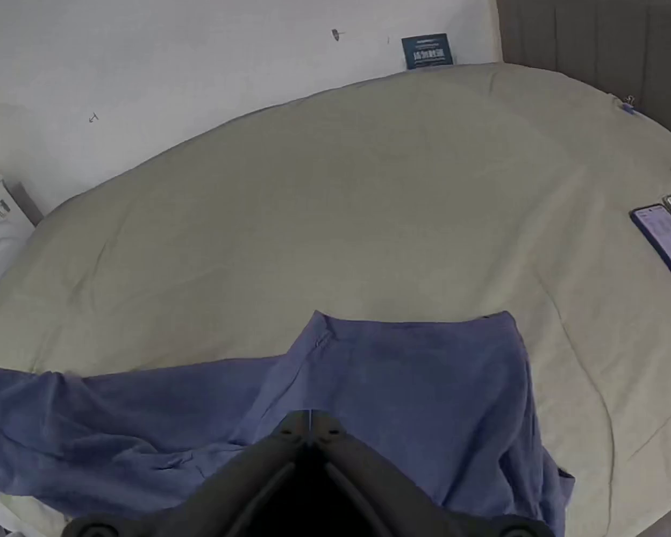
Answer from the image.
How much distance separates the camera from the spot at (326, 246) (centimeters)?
33.1 cm

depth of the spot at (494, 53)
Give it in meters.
0.849 m

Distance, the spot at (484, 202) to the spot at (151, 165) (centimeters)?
97.6 cm

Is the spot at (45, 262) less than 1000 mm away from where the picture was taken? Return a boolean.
True

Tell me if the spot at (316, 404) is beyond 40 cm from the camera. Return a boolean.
False

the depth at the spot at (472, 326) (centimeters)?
22.1 cm

